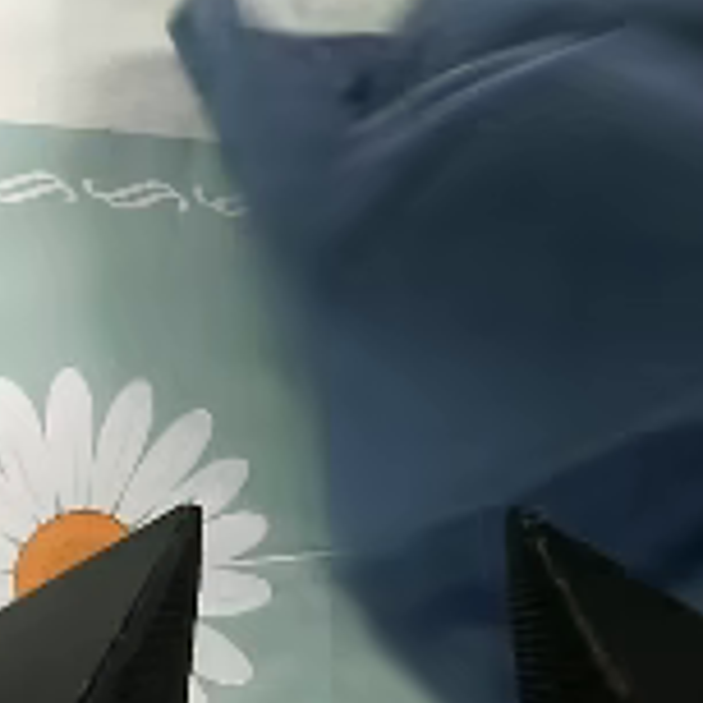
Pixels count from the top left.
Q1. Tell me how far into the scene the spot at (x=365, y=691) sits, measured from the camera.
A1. Relative to the camera, the spot at (x=365, y=691) sits at a depth of 35.6 cm.

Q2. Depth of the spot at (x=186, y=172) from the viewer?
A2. The distance from the camera to the spot at (x=186, y=172) is 34.4 cm.

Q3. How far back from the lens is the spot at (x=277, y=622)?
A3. The range from the camera to the spot at (x=277, y=622) is 34.5 cm.

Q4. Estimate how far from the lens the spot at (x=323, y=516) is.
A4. From where the picture was taken, the spot at (x=323, y=516) is about 35.7 cm away.

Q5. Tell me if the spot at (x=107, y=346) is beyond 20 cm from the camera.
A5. Yes.

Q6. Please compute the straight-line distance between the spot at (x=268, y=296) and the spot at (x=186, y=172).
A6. The distance from the spot at (x=268, y=296) to the spot at (x=186, y=172) is 4.6 cm.

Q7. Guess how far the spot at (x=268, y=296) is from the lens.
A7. The camera is separated from the spot at (x=268, y=296) by 35.4 cm.

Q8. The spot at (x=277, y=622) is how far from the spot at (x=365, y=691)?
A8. In the real scene, the spot at (x=365, y=691) and the spot at (x=277, y=622) are separated by 3.9 cm, point to point.

